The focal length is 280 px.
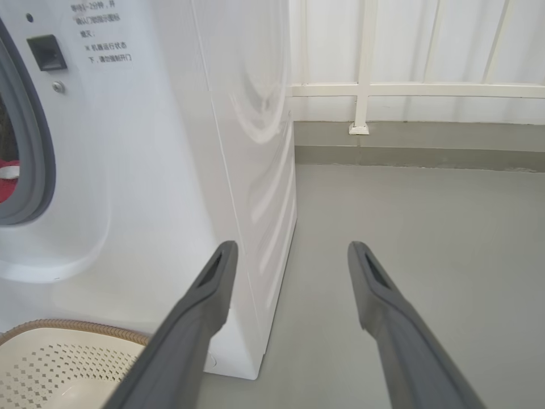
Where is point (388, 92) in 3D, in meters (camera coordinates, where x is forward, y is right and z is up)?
(1.022, 0.420, 0.406)

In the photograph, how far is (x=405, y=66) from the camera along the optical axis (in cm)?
105.2

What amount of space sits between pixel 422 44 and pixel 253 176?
1.014 metres

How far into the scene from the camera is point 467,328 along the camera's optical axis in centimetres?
47.9

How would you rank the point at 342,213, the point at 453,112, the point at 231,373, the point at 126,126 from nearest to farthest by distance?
the point at 126,126, the point at 231,373, the point at 342,213, the point at 453,112

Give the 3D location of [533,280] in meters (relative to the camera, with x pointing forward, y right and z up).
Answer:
(0.548, 0.561, -0.161)

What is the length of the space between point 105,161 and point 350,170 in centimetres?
88.9

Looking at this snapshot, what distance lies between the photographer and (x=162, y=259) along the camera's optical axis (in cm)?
27.5

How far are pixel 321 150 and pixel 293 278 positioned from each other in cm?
57.5

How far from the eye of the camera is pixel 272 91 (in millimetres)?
427

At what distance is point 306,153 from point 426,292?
655mm

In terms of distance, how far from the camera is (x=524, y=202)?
769 mm

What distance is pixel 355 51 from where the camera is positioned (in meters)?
1.047

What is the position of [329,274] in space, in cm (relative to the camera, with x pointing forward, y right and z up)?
(61.5, 12.8, -15.9)

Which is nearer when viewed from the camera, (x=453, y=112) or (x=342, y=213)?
(x=342, y=213)

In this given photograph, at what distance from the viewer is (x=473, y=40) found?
0.954 meters

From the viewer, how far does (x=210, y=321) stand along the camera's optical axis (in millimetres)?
77

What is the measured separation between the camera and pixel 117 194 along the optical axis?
23.7 centimetres

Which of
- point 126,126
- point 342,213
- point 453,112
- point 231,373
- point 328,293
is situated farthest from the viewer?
point 453,112

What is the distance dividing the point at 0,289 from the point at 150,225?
341mm

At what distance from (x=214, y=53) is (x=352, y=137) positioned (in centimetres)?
91.5

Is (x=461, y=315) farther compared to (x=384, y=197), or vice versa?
(x=384, y=197)

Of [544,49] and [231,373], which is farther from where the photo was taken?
[544,49]
